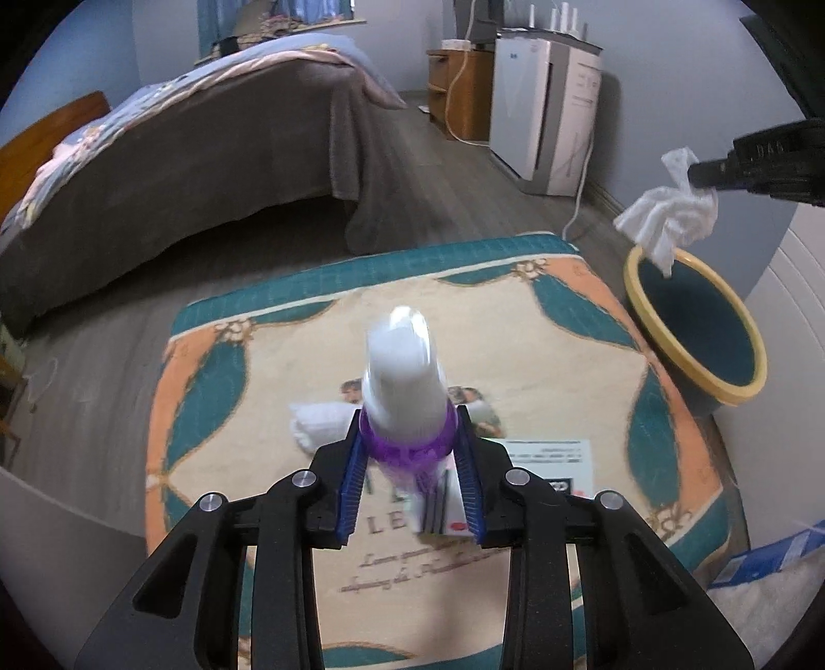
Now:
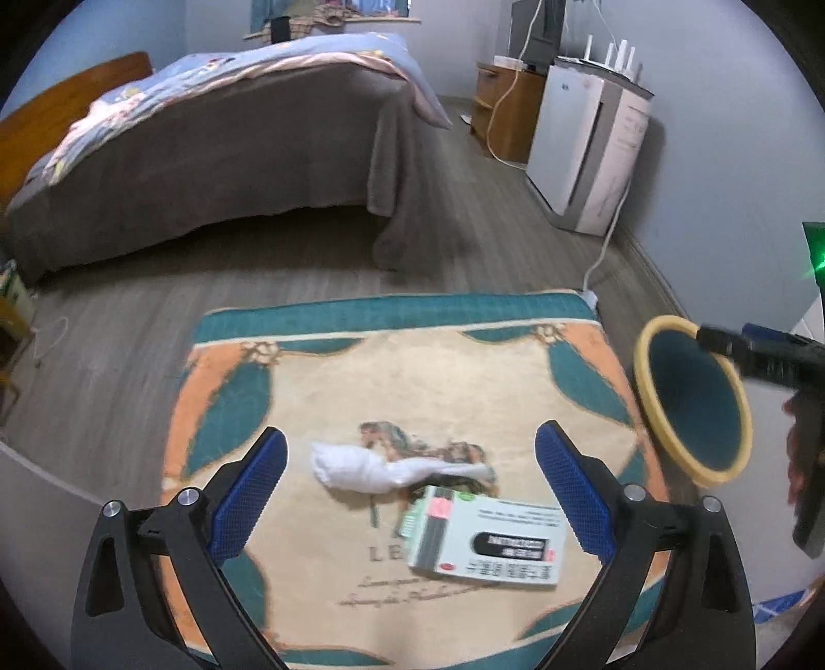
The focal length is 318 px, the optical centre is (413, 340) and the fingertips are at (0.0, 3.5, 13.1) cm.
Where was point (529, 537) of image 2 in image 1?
[550, 478]
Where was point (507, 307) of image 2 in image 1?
[483, 250]
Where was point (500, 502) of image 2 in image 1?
[510, 442]
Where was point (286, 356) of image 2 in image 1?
[259, 330]
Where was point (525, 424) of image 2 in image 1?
[522, 360]
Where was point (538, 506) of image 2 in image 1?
[555, 442]
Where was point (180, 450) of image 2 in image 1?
[160, 443]
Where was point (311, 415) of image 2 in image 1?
[290, 384]
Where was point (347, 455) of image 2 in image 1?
[328, 412]
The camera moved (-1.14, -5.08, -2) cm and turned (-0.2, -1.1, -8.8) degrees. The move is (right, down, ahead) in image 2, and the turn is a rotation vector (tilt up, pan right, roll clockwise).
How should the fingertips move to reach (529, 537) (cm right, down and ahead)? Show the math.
In image 1: (550, 478)
Lens distortion: too large to triangulate
Depth ~ 20.6 cm
Right of the camera ~ 9.3 cm
Down from the camera ~ 15.7 cm
Offset = (right, down, depth) - fingertips = (9.3, 15.7, 20.6) - (0.0, 3.5, 13.1) = (9.3, 12.2, 7.5) cm
Between the fingers? no
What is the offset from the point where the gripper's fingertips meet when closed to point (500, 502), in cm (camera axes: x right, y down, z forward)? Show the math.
In image 1: (510, 442)
Lens distortion: too large to triangulate
Depth ~ 22.6 cm
Right of the camera ~ 7.0 cm
Down from the camera ~ 13.1 cm
Offset = (right, down, depth) - fingertips = (7.0, 13.1, 22.6) - (0.0, 3.5, 13.1) = (7.0, 9.6, 9.5) cm
Between the fingers? no
